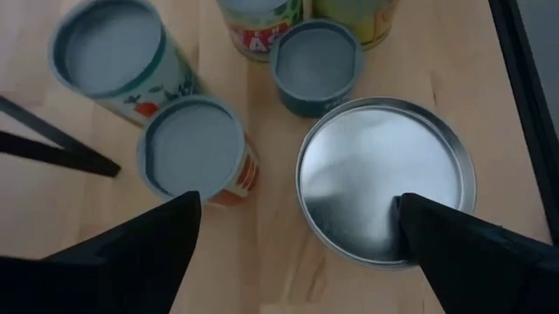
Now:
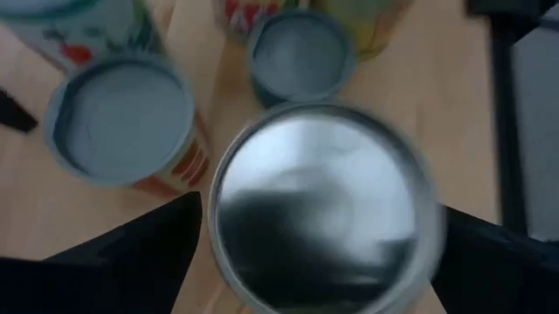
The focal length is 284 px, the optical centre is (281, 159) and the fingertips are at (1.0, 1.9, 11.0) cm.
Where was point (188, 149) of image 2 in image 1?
[244, 162]
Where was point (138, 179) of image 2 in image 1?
[212, 194]
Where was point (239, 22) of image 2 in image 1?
[257, 45]
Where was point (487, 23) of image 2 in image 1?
out of view
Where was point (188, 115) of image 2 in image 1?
[239, 135]
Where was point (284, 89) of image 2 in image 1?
[307, 93]
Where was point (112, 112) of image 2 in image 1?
[181, 146]
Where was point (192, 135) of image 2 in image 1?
[246, 150]
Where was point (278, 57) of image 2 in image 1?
[295, 67]
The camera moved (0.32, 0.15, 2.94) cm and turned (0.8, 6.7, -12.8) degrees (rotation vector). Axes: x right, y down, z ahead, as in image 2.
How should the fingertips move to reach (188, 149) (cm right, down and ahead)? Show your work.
In image 1: (244, 162)
Lens distortion: small
With the camera's turn undone = (244, 162) rotated by (-0.8, -6.7, 12.8) degrees = (210, 154)
Shift in x = 210 - 188 = 22 px
Pixels from centre = 210 - 281 = -71 px
Depth = (focal length × move right - pixels from centre × move ahead) / shift = (284 × 0.32 - (-71) × 2.94) / 22 = (90.88 - (-208.74)) / 22 = 299.62 / 22 = 13.6 cm
Right of the camera = (x - centre x) × depth / focal length = (188 - 281) × 13.6 / 284 = -4.5 cm
Down from the camera = (y - centre y) × depth / focal length = (149 - 159) × 13.6 / 284 = -0.5 cm
From the fingertips = (right, down, depth) - fingertips = (-4.5, -0.5, 13.6) - (1.0, 1.9, 11.0) = (-5.5, -2.4, 2.6) cm
Between the fingers? no
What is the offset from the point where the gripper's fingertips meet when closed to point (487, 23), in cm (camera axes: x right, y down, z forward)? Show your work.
In image 1: out of view, so can't triangulate
Estimated depth ≈ 22.3 cm
Right of the camera ≈ 16.5 cm
Down from the camera ≈ -10.9 cm
From the fingertips = (right, down, depth) - fingertips = (16.5, -10.9, 22.3) - (1.0, 1.9, 11.0) = (15.5, -12.8, 11.3) cm
Between the fingers? no
